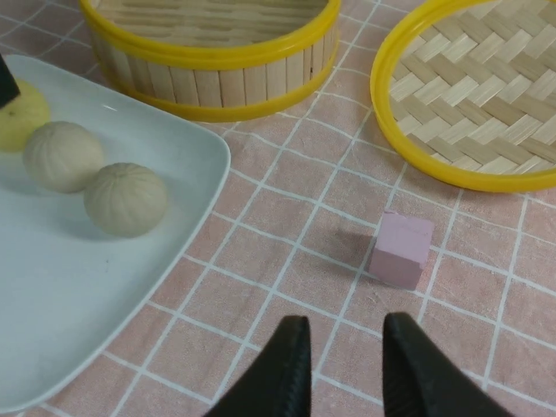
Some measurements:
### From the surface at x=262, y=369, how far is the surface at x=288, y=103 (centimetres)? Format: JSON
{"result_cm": 39.1}

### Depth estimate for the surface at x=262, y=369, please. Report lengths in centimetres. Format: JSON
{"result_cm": 9.0}

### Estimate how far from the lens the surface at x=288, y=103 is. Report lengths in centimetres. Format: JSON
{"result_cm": 46.2}

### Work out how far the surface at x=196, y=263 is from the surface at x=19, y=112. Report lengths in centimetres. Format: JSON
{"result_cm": 17.2}

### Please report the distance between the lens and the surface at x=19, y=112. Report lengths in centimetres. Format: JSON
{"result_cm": 40.2}

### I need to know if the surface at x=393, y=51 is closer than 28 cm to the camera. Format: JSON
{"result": false}

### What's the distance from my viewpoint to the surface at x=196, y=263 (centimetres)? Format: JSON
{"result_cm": 36.9}

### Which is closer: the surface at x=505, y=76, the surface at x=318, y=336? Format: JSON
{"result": "surface at x=318, y=336"}

